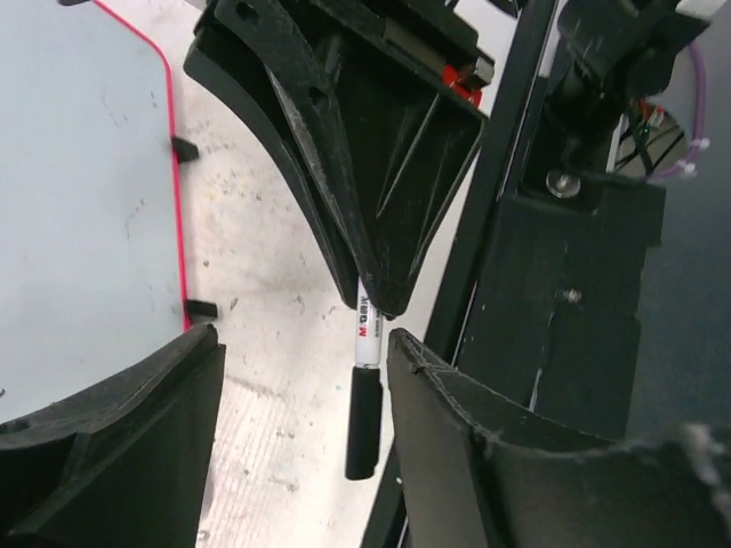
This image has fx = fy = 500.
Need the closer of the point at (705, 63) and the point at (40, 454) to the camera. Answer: the point at (40, 454)
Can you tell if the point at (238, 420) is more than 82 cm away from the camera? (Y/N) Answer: N
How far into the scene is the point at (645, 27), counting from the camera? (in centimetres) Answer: about 35.3 cm
